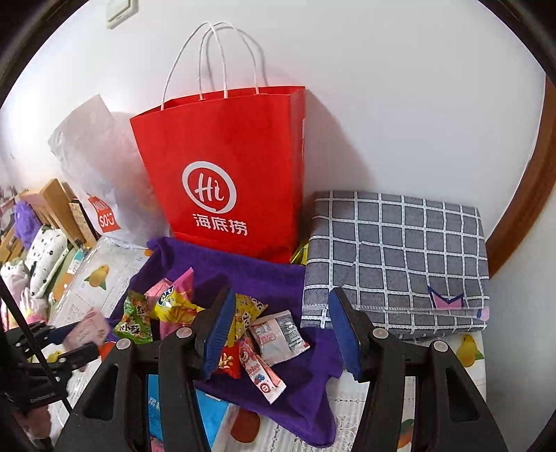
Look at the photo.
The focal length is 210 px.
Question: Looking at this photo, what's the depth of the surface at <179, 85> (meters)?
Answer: Around 0.258 meters.

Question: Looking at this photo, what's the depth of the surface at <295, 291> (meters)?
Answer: Around 0.316 meters.

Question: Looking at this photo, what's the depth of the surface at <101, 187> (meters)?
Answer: Around 0.261 meters.

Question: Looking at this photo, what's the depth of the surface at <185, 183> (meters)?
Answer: Around 0.271 meters.

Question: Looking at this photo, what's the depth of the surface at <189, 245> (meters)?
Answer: Around 0.360 meters.

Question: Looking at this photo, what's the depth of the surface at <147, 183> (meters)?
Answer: Around 0.332 meters.

